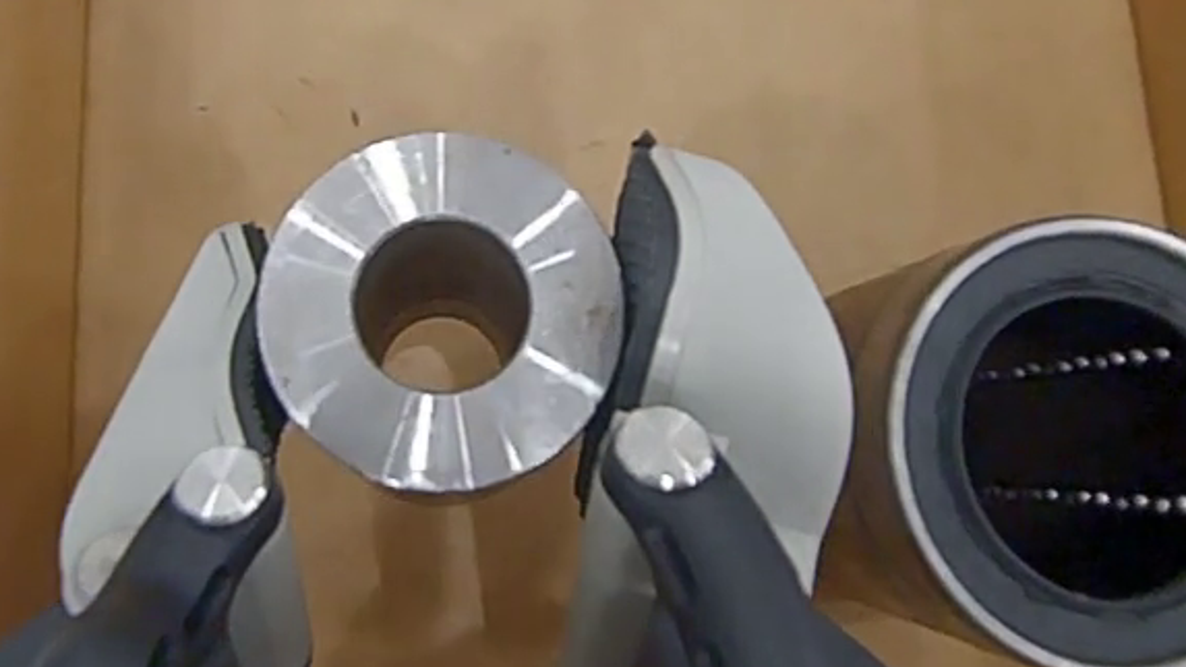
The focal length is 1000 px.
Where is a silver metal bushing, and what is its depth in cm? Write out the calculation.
Location: (543, 313)
Edge pixels: (341, 461), (540, 163)
Span in pixels = sqrt((540 - 341)^2 + (461 - 163)^2) = 358 px
Actual span ≈ 3.9 cm
Distance from the camera = focal length * actual span / span in pixels = 1000 * 3.9 / 358 = 10.9 cm
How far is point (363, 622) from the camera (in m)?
0.17
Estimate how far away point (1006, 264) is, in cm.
11.3
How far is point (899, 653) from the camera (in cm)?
17.1
